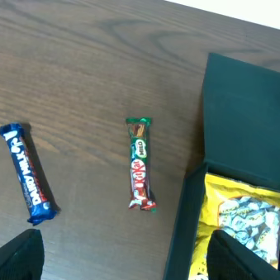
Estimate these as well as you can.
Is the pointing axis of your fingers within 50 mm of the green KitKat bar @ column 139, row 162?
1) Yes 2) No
2) No

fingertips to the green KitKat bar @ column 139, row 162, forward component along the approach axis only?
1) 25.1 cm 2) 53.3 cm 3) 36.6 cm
1) 25.1 cm

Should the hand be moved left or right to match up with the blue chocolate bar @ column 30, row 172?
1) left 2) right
1) left

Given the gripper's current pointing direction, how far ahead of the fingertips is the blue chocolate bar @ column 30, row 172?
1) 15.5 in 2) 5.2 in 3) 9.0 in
3) 9.0 in

